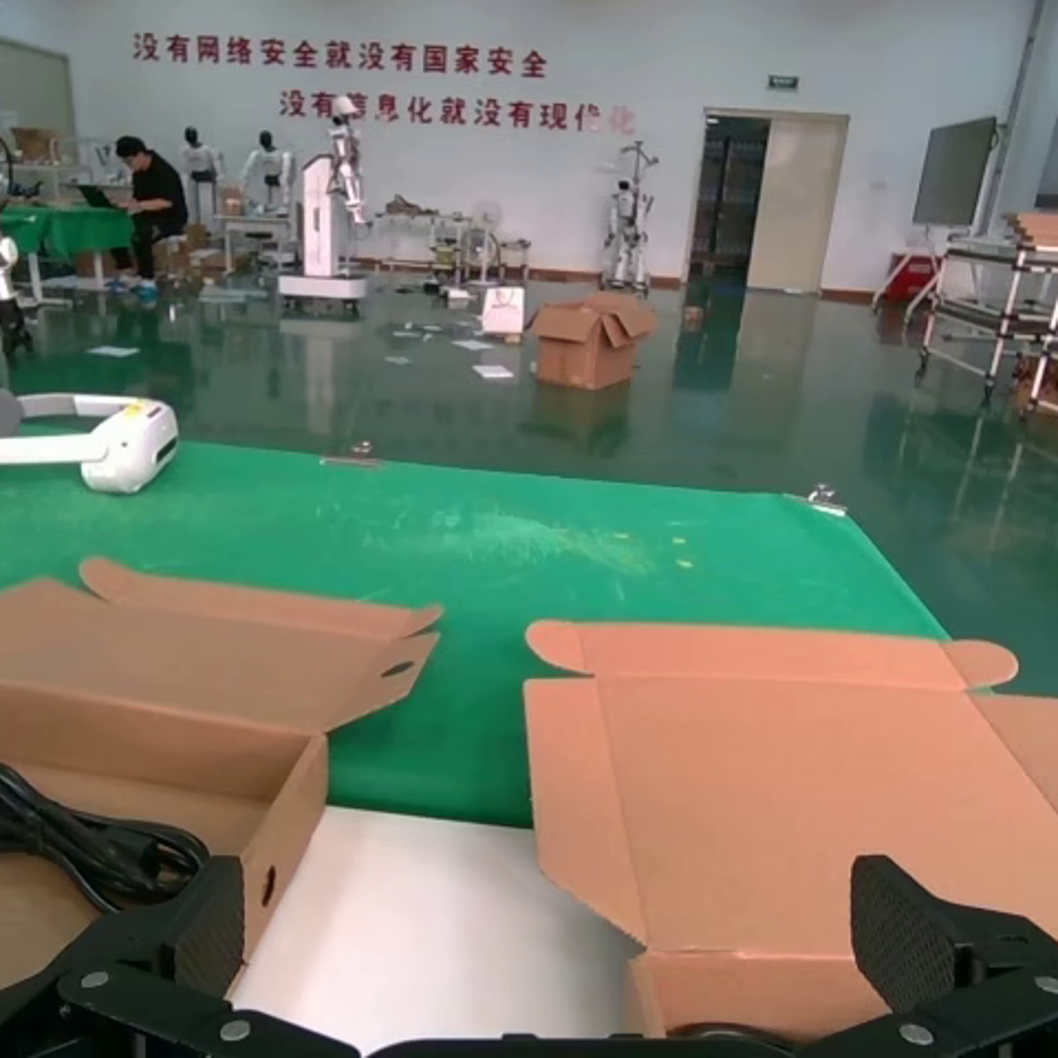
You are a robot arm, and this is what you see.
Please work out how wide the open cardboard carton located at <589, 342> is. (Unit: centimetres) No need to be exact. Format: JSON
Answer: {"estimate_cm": 52}
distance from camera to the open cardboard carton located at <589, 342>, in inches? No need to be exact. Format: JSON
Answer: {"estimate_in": 159}
